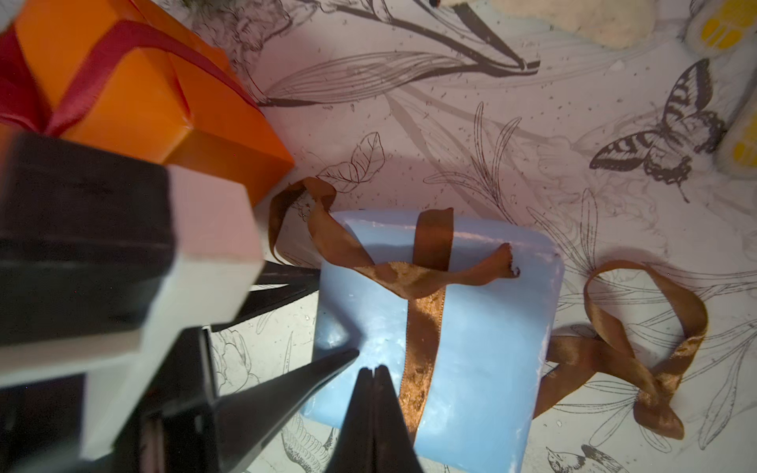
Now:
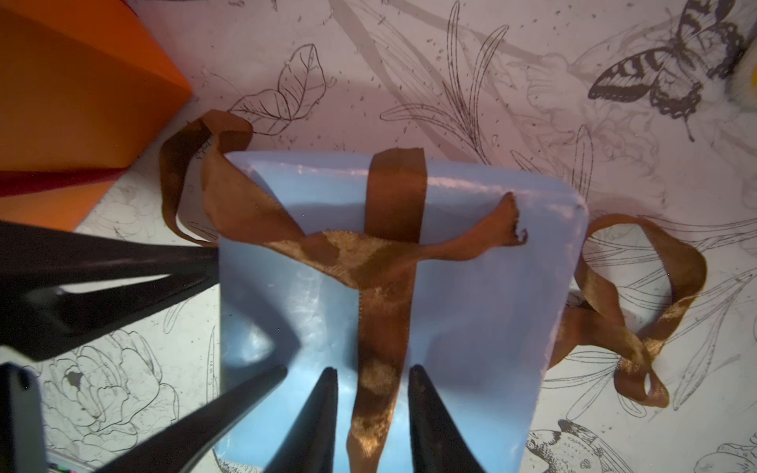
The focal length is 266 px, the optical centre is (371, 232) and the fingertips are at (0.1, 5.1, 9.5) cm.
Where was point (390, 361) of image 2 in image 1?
[427, 353]
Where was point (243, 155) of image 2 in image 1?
[340, 214]
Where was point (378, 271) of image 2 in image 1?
[421, 288]
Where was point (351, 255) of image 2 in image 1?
[404, 277]
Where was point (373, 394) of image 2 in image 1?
[415, 374]
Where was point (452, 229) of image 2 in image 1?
[469, 264]
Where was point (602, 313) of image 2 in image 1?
[611, 344]
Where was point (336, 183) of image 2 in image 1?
[396, 233]
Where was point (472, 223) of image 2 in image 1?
[481, 261]
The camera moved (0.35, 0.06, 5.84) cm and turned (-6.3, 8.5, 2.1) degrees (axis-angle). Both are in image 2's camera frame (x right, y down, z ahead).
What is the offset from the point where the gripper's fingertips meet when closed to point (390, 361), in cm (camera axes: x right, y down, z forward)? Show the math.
Same point in image 1: (427, 353)
Lens distortion: small
Without the rotation = (427, 353) rotated by (6.3, -8.5, -2.1) degrees = (389, 316)
Disparity in y = 316 - 361 = -45 px
Pixels from centre = 316 - 232 = 84 px
Depth = (focal length * move down - pixels from centre * move ahead) / disparity = (266 * 0.06 - 84 * 5.84) / (-45) = (15.96 - 490.56) / (-45) = -474.6 / (-45) = 10.5 cm
Right of the camera: about 0.8 cm
Down from the camera: about 4.8 cm
From the fingertips = (right, down, depth) - fingertips = (0.8, 4.8, 10.5) - (0.1, 5.1, 9.5) = (0.7, -0.3, 1.0) cm
Between the fingers? maybe
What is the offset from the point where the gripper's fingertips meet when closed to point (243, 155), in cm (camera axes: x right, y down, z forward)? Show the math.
Same point in image 1: (340, 214)
Lens distortion: small
Without the rotation = (340, 214) rotated by (6.3, -8.5, -2.1) degrees = (297, 185)
Disparity in x = 297 - 243 = 54 px
Pixels from centre = 297 - 371 = -74 px
Depth = (focal length * move right - pixels from centre * move ahead) / disparity = (266 * 0.35 - (-74) * 5.84) / 54 = (93.1 - (-432.16)) / 54 = 525.26 / 54 = 9.7 cm
Right of the camera: about -4.7 cm
Down from the camera: about -2.6 cm
From the fingertips = (right, down, depth) - fingertips = (-4.7, -2.6, 9.7) - (0.1, 5.1, 9.5) = (-4.8, -7.7, 0.2) cm
Between the fingers? no
